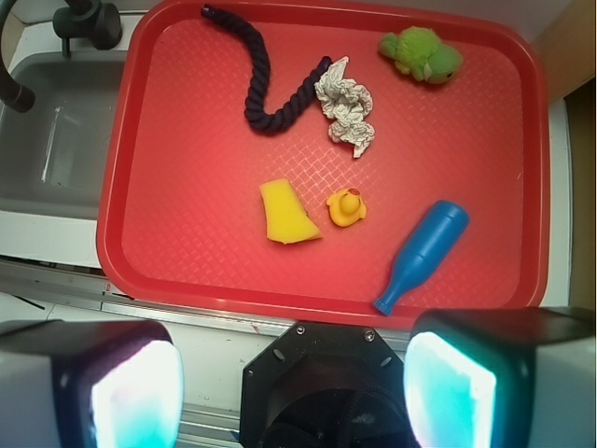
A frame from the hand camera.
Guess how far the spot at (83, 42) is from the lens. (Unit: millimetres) The camera is 301 mm from the spot at (83, 42).
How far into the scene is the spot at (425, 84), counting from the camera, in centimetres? Looks like 28.7 cm.
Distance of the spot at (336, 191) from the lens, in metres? 0.280 m from the camera.
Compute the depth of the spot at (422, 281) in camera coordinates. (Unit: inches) Somewhere near 9.9 in.
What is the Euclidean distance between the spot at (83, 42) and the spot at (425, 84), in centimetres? About 35.2 cm.
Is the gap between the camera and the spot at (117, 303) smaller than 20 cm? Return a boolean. False
